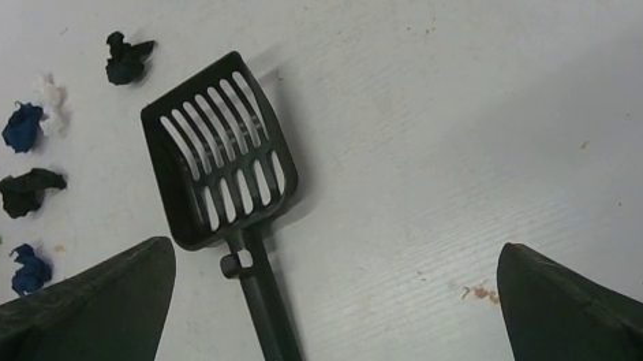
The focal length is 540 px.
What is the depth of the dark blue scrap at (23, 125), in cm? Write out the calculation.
Physical size ≈ 4.5 cm
Endpoints: (15, 150), (30, 104)
Size in pixels = √((30 - 15)² + (150 - 104)²) = 48 px
Depth = focal length × physical size / size in pixels = 540 × 4.5 / 48 = 50.6 cm
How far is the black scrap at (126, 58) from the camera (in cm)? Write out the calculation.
Physical size ≈ 3.4 cm
Endpoints: (119, 84), (130, 44)
Size in pixels = √((130 - 119)² + (84 - 44)²) = 41 px
Depth = focal length × physical size / size in pixels = 540 × 3.4 / 41 = 44.8 cm
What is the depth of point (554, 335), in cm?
11.0
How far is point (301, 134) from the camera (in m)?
0.37
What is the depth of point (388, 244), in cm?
32.6
